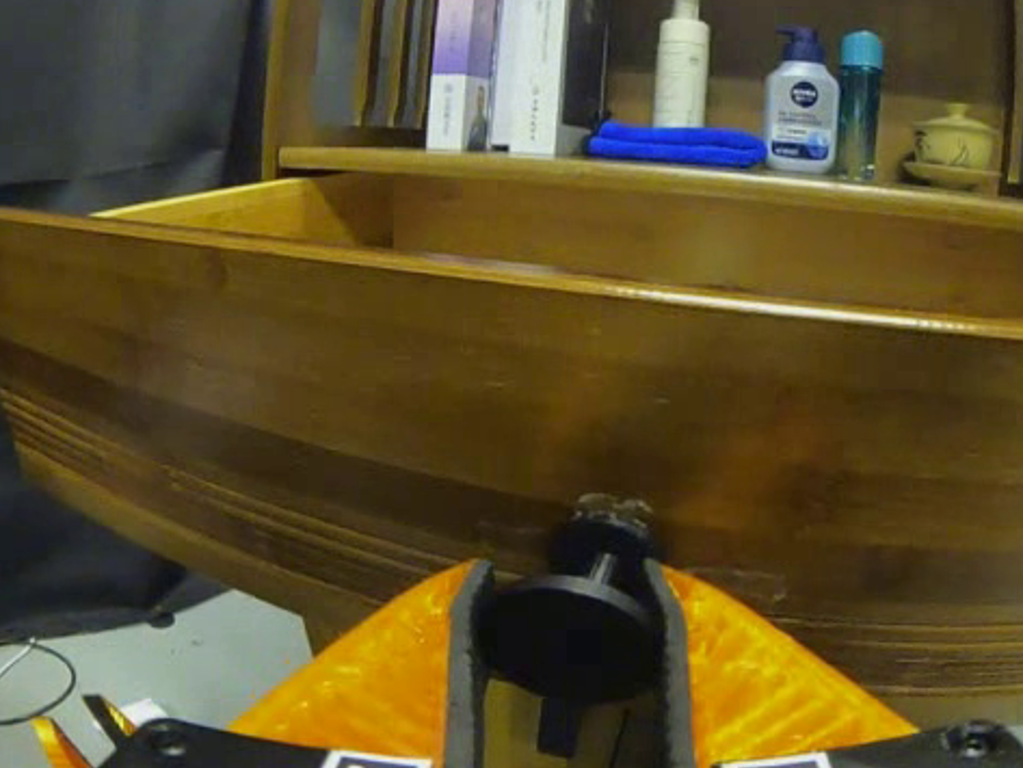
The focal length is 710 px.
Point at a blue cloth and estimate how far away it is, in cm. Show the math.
Location: (658, 143)
Edges: (591, 139), (764, 150)
Apparent span = sqrt((764 - 591)^2 + (150 - 139)^2) = 173 px
True span ≈ 13.3 cm
Distance from the camera = focal length * true span / apparent span = 710 * 13.3 / 173 = 54.6 cm
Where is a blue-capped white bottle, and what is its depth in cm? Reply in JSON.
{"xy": [801, 85], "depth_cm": 54.5}
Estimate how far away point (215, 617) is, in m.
0.90
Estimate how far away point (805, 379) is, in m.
0.15
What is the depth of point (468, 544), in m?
0.18
